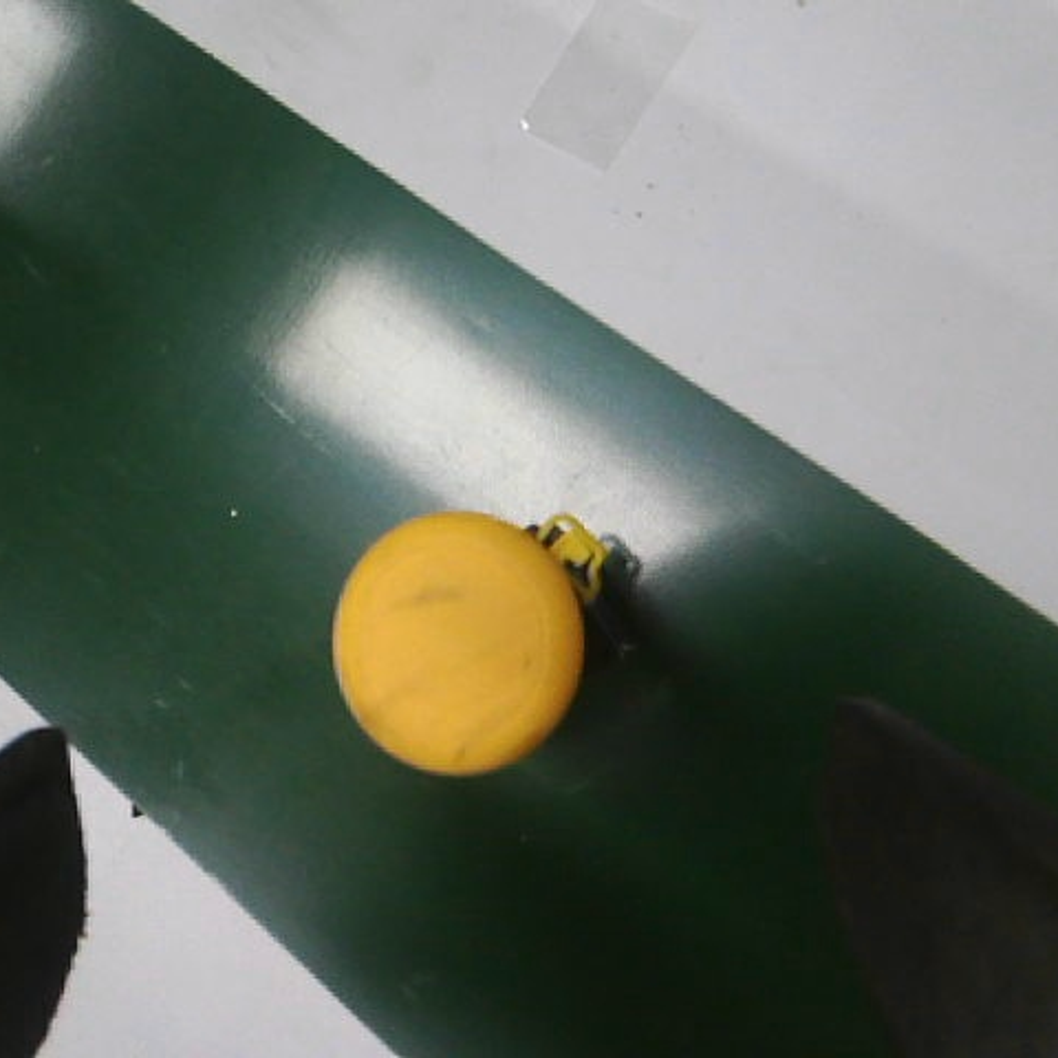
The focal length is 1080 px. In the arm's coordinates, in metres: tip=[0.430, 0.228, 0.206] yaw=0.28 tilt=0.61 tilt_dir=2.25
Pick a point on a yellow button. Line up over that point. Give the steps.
Yellow button: pixel (459, 629)
Where the gripper would land: (596, 757)
Gap right in the picture ~ -0.008 m
Gap up in the picture ~ 0.021 m
Picture right, in the arm's axes = (cos(yaw), sin(yaw)) = (cos(0.28), sin(0.28)) = (0.961, 0.276)
Picture up, in the arm's axes = (-sin(yaw), cos(yaw)) = (-0.276, 0.961)
Move = gap right * picture right + gap up * picture up = -0.008 * (0.961, 0.276) + 0.021 * (-0.276, 0.961) = (-0.013, 0.018) m
New position = tip + move = (0.430, 0.228) + (-0.013, 0.018) = (0.417, 0.246) m
Distance to move = sqrt((-0.013)**2 + 0.018**2) = 0.022 m
Lined up to begin with (within 0.02 m)? 0.022 >= 0.02, so no
